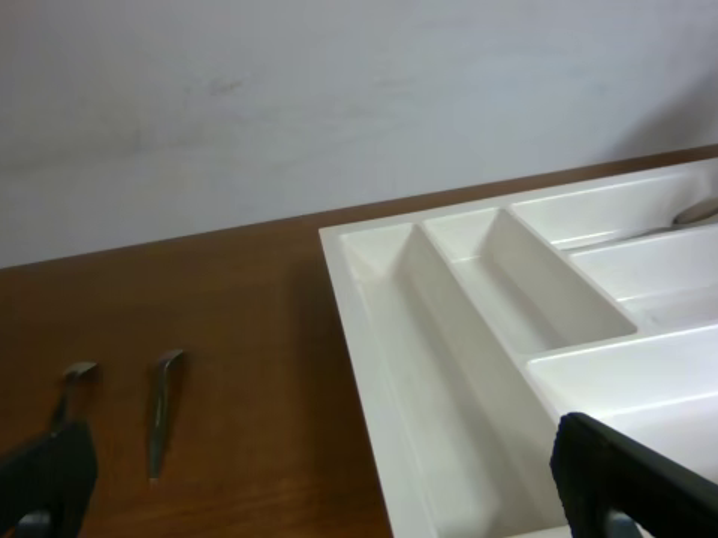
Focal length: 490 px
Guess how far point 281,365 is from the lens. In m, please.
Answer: Depth: 0.368 meters.
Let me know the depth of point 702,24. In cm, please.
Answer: 59.7 centimeters, roughly.
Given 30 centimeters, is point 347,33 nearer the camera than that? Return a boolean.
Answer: False
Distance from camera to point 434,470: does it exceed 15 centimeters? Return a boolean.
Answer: True
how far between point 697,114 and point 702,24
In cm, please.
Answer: Estimated: 10.8 centimeters.
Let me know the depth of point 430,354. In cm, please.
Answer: Roughly 36.5 centimeters.
